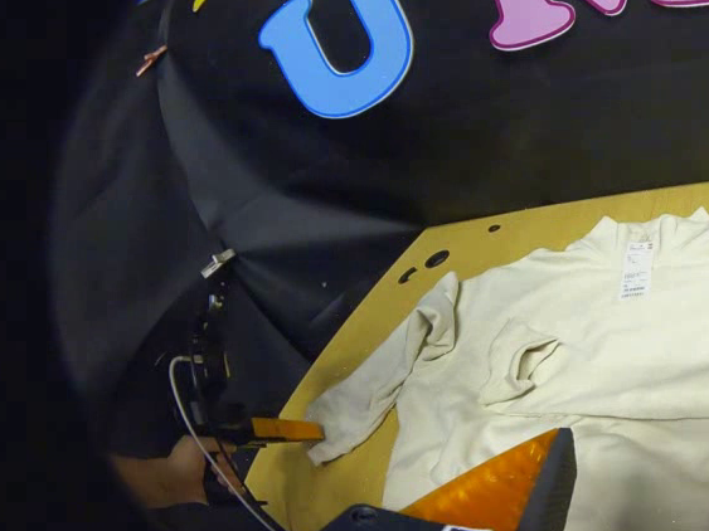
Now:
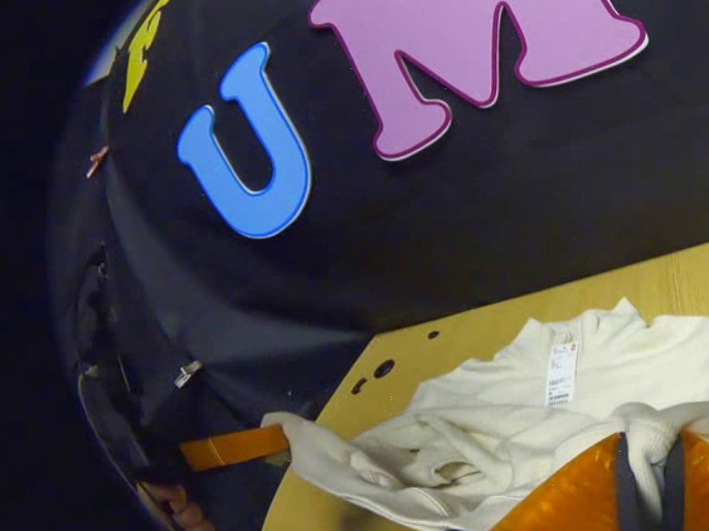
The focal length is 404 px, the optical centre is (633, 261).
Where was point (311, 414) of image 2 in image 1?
[346, 305]
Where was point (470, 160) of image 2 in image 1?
[580, 61]
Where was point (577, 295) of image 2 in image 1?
[648, 202]
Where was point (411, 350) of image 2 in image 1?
[468, 242]
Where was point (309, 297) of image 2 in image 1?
[370, 185]
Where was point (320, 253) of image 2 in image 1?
[396, 139]
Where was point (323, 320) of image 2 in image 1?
[377, 209]
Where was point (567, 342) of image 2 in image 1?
[643, 241]
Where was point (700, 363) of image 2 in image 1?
out of view
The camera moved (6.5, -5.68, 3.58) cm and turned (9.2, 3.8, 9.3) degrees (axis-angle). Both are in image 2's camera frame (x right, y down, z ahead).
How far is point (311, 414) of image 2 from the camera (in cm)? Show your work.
Match in image 1: (346, 305)
Lens distortion: too large to triangulate
Depth by eye: about 67.9 cm
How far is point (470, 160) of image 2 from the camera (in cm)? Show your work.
Match in image 1: (580, 61)
Lens distortion: too large to triangulate
Depth by eye: about 46.3 cm
